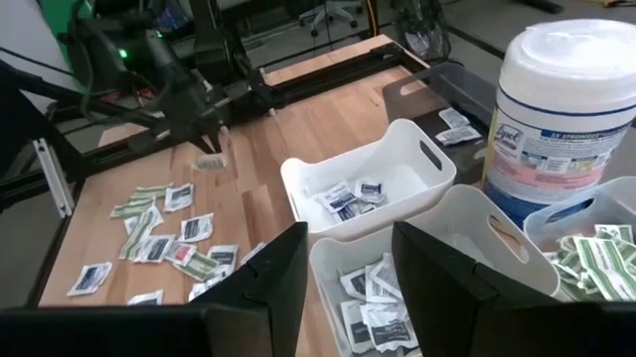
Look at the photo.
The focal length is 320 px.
If the tall white canister were slid left in the camera's view with the gripper held still, would the two get closer?
Answer:
yes
Does the green-and-white strip packet @ (603, 264) come before or after the image centre in a right-to-left scan?
Answer:
before
For a narrow frame that holds only half the photo, right or left, which half should go in so the tall white canister is excluded?
Answer:
left
If this photo were rotated 180 degrees, would the green-and-white strip packet @ (603, 264) end up right of centre?
Answer:
no
